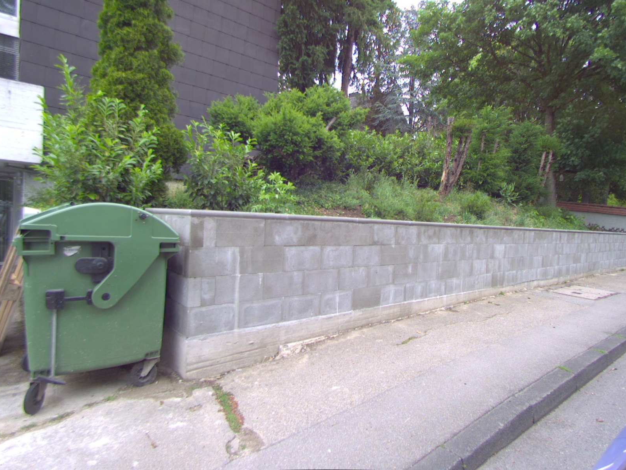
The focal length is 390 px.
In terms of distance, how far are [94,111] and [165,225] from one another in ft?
7.03

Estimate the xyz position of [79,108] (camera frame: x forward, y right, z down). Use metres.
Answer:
(4.41, -2.59, -1.35)

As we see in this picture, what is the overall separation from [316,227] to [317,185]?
356 cm

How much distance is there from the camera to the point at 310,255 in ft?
13.6

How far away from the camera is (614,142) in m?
16.0

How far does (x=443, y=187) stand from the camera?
1052 cm

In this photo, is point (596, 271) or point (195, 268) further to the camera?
point (596, 271)

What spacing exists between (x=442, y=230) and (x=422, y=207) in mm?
1845

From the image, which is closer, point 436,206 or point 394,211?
point 394,211

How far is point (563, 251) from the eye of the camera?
877 centimetres

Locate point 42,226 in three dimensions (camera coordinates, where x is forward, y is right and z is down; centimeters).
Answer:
(267, -180, -6)

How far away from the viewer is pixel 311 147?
655cm

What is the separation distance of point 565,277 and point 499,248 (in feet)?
11.2

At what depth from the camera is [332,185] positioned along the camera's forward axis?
7955 millimetres

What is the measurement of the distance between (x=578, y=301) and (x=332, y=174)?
5.36 m

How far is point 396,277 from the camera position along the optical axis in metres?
5.08

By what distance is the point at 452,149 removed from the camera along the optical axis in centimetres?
1246

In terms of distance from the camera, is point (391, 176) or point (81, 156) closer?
point (81, 156)

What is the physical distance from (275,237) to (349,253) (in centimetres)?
104

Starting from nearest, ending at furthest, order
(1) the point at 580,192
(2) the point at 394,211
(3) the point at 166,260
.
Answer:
(3) the point at 166,260, (2) the point at 394,211, (1) the point at 580,192

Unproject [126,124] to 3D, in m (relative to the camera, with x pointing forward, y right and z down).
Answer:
(4.56, -2.14, -1.22)

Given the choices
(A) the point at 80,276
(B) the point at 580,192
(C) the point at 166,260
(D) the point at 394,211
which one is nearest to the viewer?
(A) the point at 80,276

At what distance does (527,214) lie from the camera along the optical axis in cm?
1120
